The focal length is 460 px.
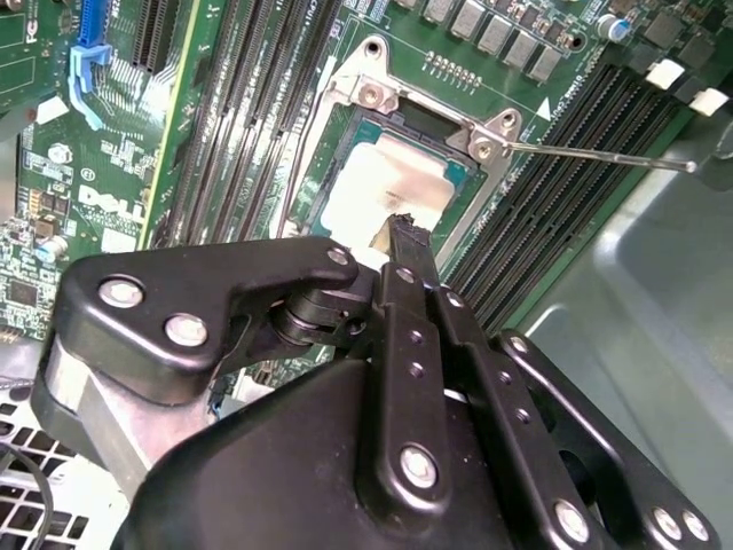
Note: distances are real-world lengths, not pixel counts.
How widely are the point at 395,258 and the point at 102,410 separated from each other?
8.9cm

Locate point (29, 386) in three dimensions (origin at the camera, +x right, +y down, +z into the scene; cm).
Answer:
(-19.5, 6.7, 26.1)

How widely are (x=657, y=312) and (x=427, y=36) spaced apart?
12.5 cm

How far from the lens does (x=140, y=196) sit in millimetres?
182

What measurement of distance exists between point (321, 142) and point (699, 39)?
133mm

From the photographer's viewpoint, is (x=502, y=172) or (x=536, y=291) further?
(x=536, y=291)

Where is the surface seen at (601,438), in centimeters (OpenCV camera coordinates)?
(5.3, 3.7, 10.0)

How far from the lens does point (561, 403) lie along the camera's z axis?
108 millimetres

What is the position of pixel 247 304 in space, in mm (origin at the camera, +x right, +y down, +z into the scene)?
(-24, 7, 93)

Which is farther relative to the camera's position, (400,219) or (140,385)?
(400,219)

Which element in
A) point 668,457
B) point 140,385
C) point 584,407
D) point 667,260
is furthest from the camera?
point 667,260

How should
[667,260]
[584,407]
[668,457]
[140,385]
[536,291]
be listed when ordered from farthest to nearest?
1. [536,291]
2. [667,260]
3. [668,457]
4. [584,407]
5. [140,385]

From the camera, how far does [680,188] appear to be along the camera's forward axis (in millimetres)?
171

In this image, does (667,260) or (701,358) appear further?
(667,260)

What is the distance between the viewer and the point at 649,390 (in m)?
0.150

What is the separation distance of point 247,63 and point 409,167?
0.067 m

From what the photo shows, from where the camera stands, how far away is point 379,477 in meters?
0.060

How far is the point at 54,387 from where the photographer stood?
75 mm

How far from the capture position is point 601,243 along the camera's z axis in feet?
0.636

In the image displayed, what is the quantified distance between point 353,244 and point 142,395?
0.410 ft

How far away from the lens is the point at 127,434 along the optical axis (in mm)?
64

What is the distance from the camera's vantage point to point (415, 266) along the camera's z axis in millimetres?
138

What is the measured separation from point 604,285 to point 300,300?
0.137 m
